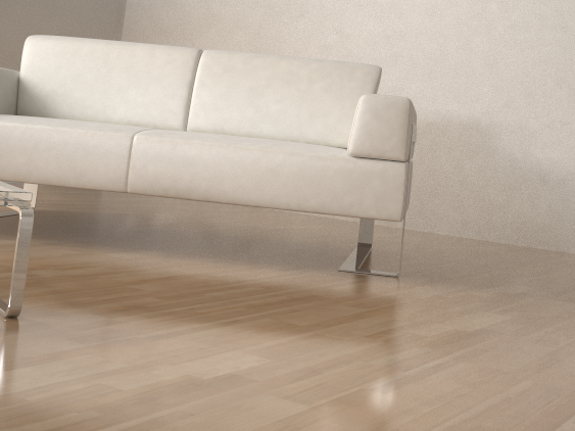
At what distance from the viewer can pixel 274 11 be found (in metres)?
5.21

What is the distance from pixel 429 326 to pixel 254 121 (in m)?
1.50

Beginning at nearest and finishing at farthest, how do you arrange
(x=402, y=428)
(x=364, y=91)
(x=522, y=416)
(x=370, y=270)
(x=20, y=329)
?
1. (x=402, y=428)
2. (x=522, y=416)
3. (x=20, y=329)
4. (x=370, y=270)
5. (x=364, y=91)

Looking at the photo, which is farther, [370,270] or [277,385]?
[370,270]

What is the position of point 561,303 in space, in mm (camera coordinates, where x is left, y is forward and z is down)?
(-820, 2713, 263)

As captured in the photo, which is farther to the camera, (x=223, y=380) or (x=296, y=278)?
(x=296, y=278)

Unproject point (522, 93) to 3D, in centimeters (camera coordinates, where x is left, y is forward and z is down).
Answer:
(-117, 437, -60)

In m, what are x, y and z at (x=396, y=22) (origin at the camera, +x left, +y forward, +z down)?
(-0.59, 4.76, -1.04)

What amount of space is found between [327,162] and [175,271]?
0.56m

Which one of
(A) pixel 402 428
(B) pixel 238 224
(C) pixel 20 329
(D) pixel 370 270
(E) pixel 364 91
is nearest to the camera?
(A) pixel 402 428

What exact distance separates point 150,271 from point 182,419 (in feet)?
4.33

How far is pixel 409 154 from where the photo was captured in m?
2.91

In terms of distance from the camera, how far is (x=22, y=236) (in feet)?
6.20

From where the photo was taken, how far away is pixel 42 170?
2.98m

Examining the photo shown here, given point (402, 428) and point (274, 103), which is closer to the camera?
point (402, 428)

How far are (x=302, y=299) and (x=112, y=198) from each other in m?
2.77

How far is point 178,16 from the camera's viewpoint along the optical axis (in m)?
5.63

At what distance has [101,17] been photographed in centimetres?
572

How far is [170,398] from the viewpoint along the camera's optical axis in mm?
1460

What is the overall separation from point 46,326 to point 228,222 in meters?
2.41

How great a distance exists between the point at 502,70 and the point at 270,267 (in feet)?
6.79

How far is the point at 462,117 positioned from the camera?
15.0 ft

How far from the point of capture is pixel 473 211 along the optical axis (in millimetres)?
4541
